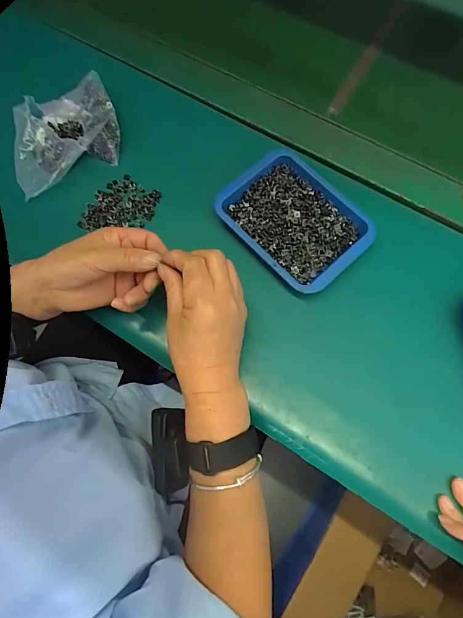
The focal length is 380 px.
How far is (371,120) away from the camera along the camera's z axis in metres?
0.524

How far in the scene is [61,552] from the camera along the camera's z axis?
0.219 meters

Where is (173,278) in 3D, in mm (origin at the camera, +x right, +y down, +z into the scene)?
(-50, -26, 329)

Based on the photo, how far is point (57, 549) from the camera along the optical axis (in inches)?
8.58

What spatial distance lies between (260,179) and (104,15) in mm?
381

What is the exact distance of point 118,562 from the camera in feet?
0.813

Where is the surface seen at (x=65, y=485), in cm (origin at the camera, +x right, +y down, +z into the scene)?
(-11.3, 11.9, 25.8)

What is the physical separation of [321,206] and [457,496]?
1.031 feet

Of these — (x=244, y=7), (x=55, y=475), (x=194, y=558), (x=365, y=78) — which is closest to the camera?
(x=55, y=475)

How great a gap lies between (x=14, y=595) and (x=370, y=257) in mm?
389

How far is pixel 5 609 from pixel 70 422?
0.156 m

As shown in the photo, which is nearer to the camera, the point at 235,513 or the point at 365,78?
the point at 235,513

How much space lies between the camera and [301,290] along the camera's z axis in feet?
1.291

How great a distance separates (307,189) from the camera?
434mm

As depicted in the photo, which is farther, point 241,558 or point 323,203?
point 323,203

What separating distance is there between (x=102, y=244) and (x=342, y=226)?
256mm

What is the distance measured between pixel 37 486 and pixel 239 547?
159 mm

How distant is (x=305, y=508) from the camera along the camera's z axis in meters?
1.022

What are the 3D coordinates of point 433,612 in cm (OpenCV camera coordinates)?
(49.0, 73.6, 92.7)

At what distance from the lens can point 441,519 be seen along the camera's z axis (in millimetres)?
339

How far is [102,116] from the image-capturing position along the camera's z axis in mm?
456

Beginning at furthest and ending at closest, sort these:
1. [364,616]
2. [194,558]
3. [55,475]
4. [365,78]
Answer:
[364,616] → [365,78] → [194,558] → [55,475]

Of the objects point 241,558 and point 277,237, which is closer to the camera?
point 241,558
